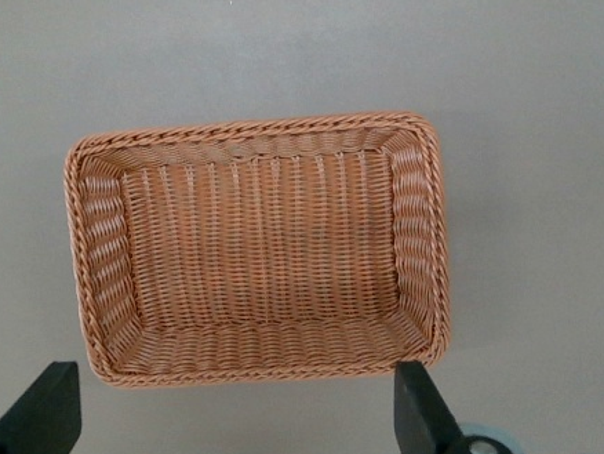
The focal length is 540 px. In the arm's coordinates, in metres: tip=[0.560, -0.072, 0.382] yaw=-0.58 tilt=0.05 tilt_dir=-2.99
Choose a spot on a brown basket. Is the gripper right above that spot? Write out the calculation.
Brown basket: at (244, 249)
Going straight down, the gripper lands at: (276, 187)
Gap right in the picture ≈ -0.034 m
Gap up in the picture ≈ -0.063 m
Picture right, in the arm's axes = (cos(yaw), sin(yaw)) = (cos(-0.58), sin(-0.58)) = (0.836, -0.548)
Picture up, in the arm's axes = (-sin(yaw), cos(yaw)) = (0.548, 0.836)
Move = gap right · picture right + gap up · picture up = -0.034 · (0.836, -0.548) + (-0.063) · (0.548, 0.836) = (-0.063, -0.034) m
Goal = tip + move = (0.560, -0.072) + (-0.063, -0.034) = (0.497, -0.106) m
Length of the move = √((-0.063)² + (-0.034)²) = 0.072 m
Lined up (within 0.02 m)? 0.072 ≥ 0.02, so no
